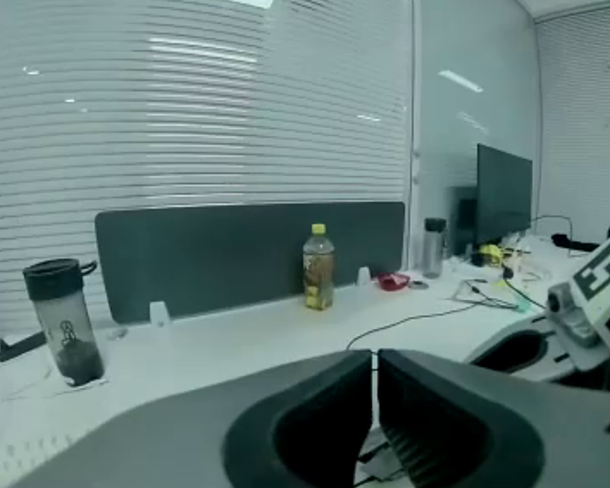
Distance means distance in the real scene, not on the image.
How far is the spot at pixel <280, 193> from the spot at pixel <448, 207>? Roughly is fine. 68 cm
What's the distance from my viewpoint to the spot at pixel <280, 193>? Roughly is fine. 67 cm
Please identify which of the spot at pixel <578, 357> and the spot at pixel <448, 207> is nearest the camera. the spot at pixel <578, 357>
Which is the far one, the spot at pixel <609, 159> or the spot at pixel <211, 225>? the spot at pixel <609, 159>
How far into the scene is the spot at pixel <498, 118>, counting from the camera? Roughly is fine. 97 cm
